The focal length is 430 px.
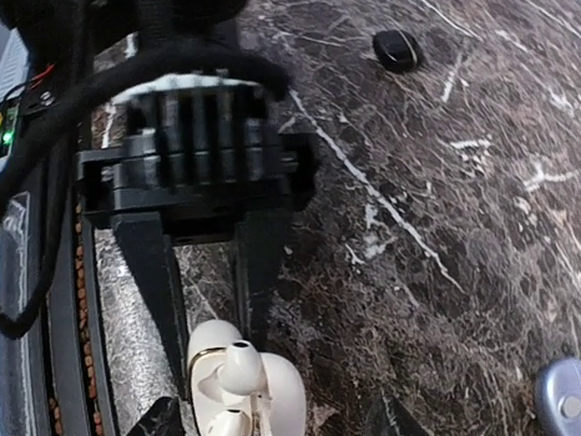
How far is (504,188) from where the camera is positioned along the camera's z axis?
320 millimetres

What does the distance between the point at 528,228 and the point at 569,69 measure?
251 mm

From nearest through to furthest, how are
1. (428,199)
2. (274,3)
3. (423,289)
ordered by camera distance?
(423,289)
(428,199)
(274,3)

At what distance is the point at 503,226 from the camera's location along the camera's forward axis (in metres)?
0.303

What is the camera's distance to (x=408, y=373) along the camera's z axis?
0.250 meters

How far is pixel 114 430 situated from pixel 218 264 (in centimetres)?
13.2

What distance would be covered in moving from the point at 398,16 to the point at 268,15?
149 millimetres

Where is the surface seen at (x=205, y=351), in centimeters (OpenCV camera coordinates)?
(-2.9, 4.6, 13.8)

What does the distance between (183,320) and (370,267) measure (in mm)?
162

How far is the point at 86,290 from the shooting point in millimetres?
277

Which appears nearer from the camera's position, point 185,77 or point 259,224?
point 185,77

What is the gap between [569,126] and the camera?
0.358m

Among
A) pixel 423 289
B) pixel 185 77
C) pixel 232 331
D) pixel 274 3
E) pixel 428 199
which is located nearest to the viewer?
pixel 185 77

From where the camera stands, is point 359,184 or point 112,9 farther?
point 359,184

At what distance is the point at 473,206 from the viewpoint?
313 mm

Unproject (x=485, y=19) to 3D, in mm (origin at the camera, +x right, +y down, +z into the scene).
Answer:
(243, -241, 450)

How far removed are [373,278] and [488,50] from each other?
0.309m

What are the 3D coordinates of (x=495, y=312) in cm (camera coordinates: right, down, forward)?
(14.2, 6.6, 26.9)

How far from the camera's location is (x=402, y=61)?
0.378m

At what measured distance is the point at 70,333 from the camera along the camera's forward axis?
261mm

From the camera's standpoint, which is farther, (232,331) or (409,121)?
(409,121)

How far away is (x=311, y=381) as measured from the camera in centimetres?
24.9

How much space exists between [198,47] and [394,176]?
26.5cm
